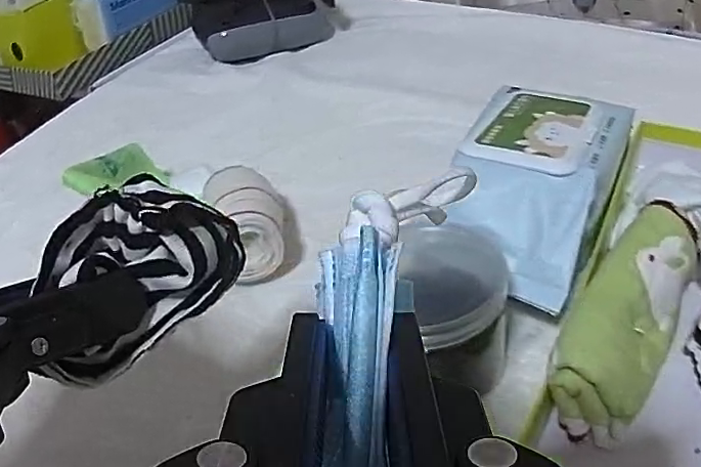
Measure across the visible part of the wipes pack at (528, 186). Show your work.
Physical span ≈ 7.7 cm
Endpoints: (454, 157), (598, 214)
Apparent span = √((598 - 454)² + (214 - 157)²) = 155 px
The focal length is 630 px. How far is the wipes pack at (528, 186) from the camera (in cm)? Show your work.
Depth = focal length × physical span / apparent span = 630 × 7.7 / 155 = 31.3 cm
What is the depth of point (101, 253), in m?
0.175
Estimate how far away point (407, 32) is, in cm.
63.4
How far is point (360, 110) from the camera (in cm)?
51.0
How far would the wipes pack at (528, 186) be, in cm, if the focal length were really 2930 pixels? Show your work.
Depth = focal length × physical span / apparent span = 2930 × 7.7 / 155 = 145.6 cm
